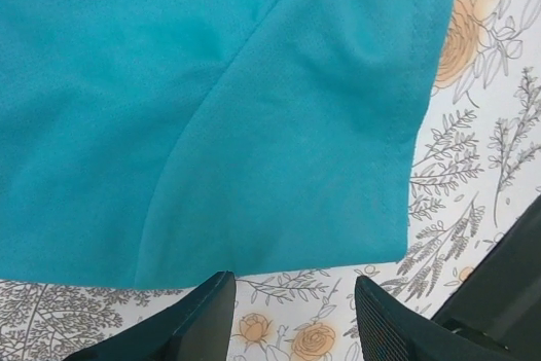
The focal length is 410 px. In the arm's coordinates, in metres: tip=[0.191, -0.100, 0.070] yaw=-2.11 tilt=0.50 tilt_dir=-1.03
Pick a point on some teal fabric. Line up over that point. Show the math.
Teal fabric: at (176, 132)
Going straight down, the gripper lands at: (264, 223)
Error right in the image ~ -0.037 m
Error up in the image ~ 0.046 m
Image right, in the arm's axes = (cos(yaw), sin(yaw)) = (cos(-2.11), sin(-2.11)) = (-0.513, -0.858)
Image up, in the arm's axes = (-sin(yaw), cos(yaw)) = (0.858, -0.513)
Move = error right * image right + error up * image up = -0.037 * (-0.513, -0.858) + 0.046 * (0.858, -0.513) = (0.058, 0.008) m
Goal = tip + move = (0.191, -0.100) + (0.058, 0.008) = (0.249, -0.092) m
Distance to move = sqrt(0.058**2 + 0.008**2) = 0.059 m
Lined up to begin with (within 0.02 m)? 0.059 >= 0.02, so no
